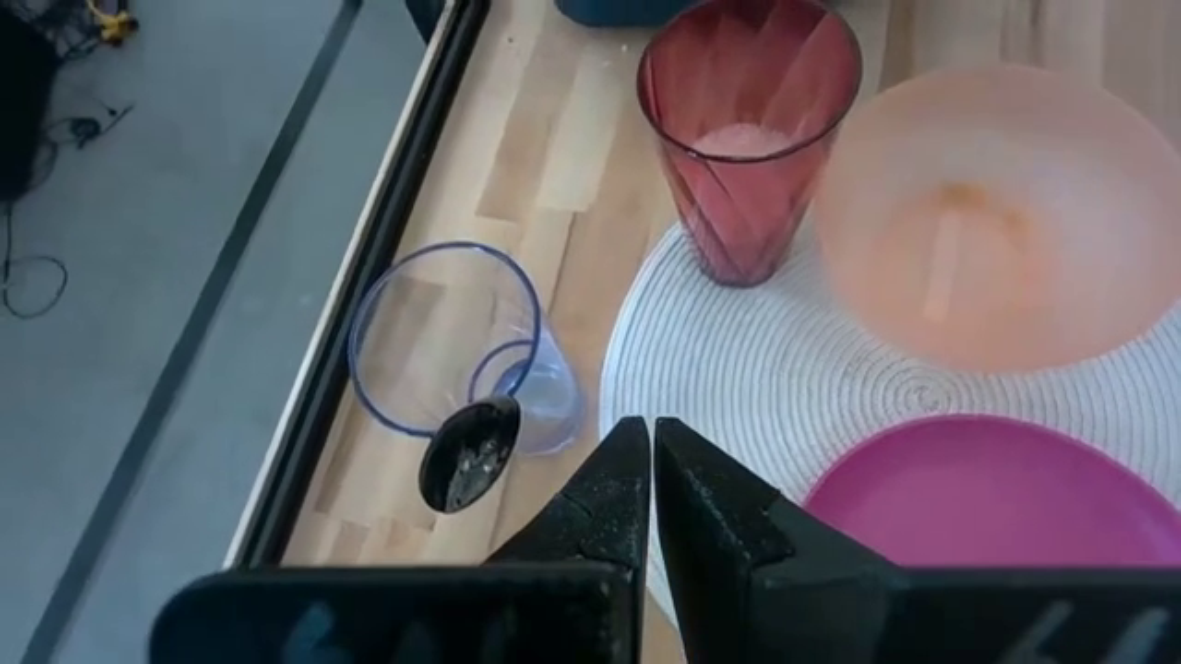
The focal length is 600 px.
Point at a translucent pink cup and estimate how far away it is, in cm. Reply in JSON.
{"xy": [748, 80], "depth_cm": 29.6}
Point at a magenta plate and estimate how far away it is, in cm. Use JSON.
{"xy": [969, 489], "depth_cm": 31.6}
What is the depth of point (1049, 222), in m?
0.355
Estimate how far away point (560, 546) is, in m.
0.061
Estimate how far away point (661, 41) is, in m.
0.262
